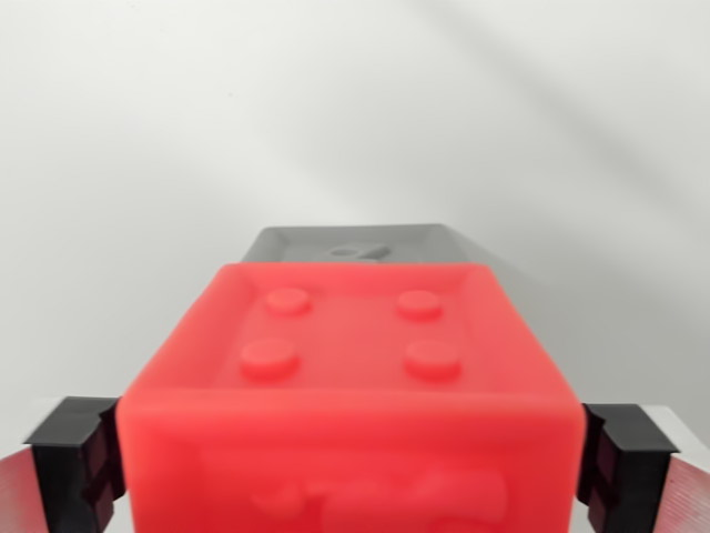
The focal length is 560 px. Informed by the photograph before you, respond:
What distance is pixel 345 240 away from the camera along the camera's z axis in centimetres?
15.9

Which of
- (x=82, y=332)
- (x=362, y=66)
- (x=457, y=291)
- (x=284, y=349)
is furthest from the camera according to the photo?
(x=82, y=332)

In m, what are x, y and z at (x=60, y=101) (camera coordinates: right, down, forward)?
(-0.083, -0.046, 0.155)

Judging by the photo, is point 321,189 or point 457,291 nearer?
point 457,291

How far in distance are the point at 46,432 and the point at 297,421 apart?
0.050m

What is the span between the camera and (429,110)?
0.156m

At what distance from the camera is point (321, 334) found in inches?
3.32

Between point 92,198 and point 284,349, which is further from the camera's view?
point 92,198

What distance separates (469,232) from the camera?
0.166 metres

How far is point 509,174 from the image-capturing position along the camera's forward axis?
0.529ft

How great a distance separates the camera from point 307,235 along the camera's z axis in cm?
16.2

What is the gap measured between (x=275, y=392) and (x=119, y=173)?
0.385 ft

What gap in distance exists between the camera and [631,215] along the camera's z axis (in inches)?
6.48

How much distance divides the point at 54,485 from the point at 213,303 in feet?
0.121

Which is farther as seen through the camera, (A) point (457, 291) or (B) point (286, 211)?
(B) point (286, 211)

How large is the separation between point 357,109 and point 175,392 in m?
0.108

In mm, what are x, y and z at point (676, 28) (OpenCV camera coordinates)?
(83, -64, 150)

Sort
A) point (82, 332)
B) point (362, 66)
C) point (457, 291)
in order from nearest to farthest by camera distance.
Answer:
1. point (457, 291)
2. point (362, 66)
3. point (82, 332)

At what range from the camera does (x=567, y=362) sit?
0.583ft

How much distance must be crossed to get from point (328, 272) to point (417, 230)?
6.6 centimetres

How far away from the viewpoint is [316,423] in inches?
2.62

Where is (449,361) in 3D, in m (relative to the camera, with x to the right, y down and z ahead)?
(0.011, 0.012, 0.074)

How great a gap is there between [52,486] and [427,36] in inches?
5.19
